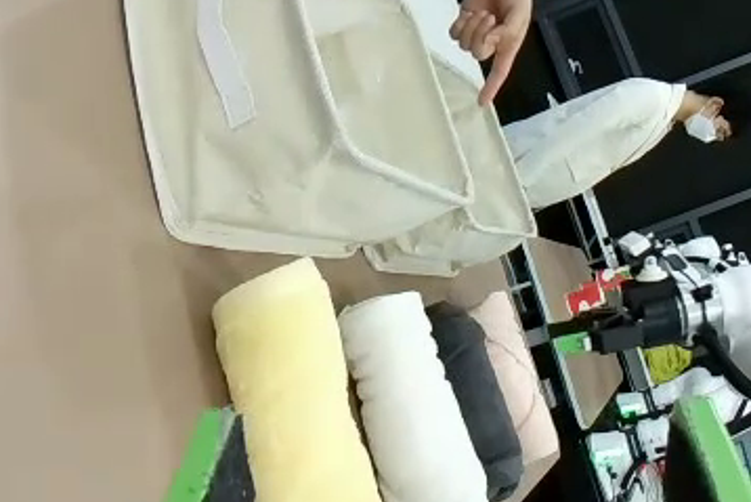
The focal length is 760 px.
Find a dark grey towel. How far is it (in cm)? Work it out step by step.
Position in the image: (460, 341)
Endpoints: (448, 305), (511, 494)
Size in the image = sqrt((511 - 448)^2 + (494 - 305)^2) = 199 px
True size: about 20.5 cm
Depth = focal length * true size / size in the image = 760 * 20.5 / 199 = 78.3 cm
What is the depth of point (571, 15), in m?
4.857
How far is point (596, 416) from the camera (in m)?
2.403
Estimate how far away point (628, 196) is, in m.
4.663
